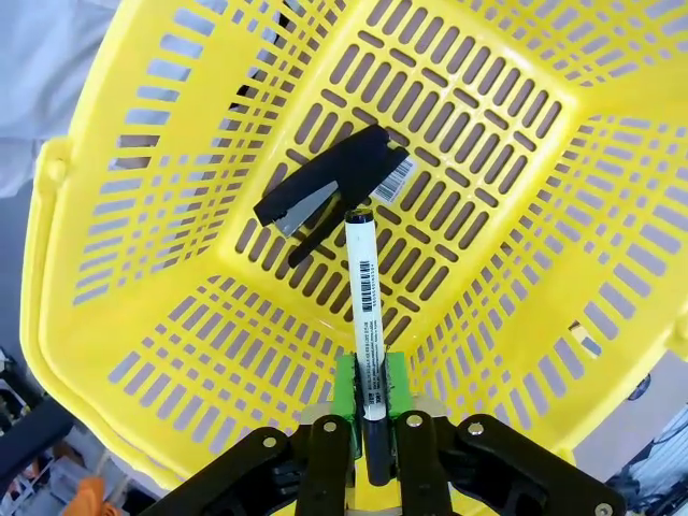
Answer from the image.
Query: Can you tell how far point (x=83, y=238) is from the camera?
Result: 158 millimeters
Query: Looking at this photo, is the marker near (x=364, y=312) farther from the camera than the basket floor near (x=314, y=243)?
Result: no
Query: Distance of point (x=161, y=411) from the lens?
Result: 196 millimeters
